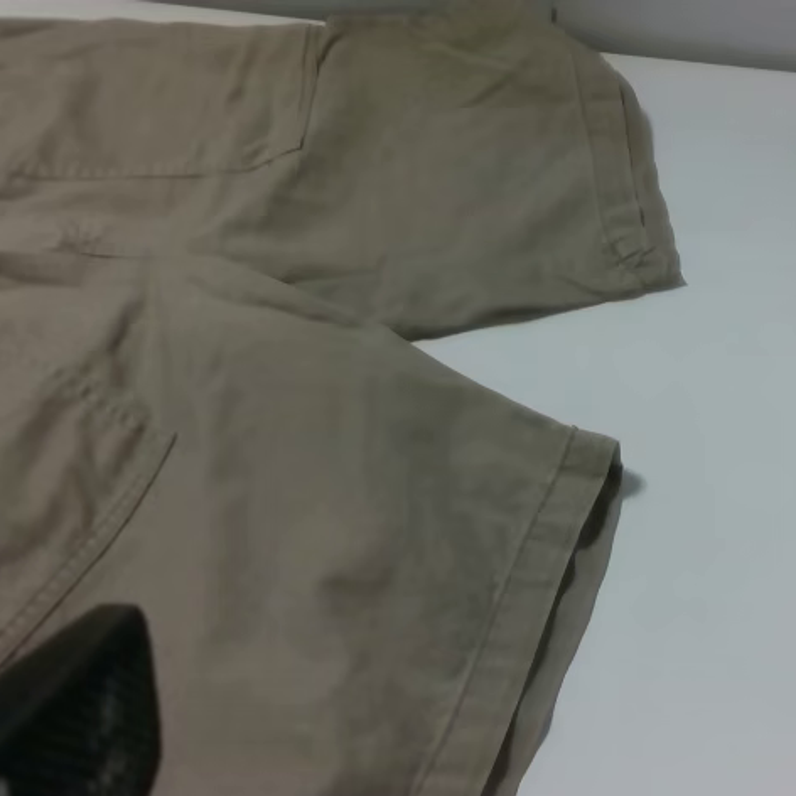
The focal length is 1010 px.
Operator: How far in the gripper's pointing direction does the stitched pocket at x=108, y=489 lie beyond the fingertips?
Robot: around 27.8 centimeters
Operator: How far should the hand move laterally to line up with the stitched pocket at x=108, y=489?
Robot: 16.7 centimeters to the left
